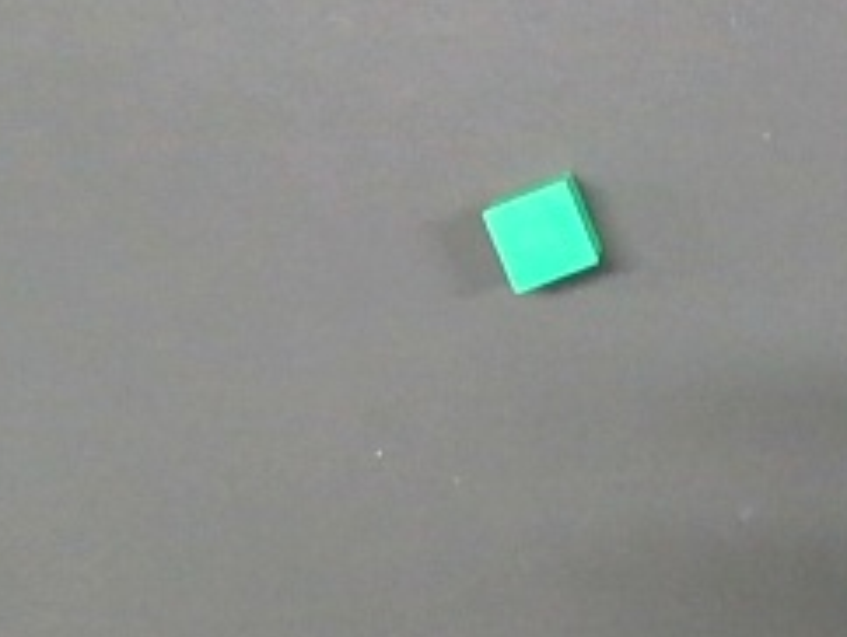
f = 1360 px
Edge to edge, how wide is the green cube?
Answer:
0.037m
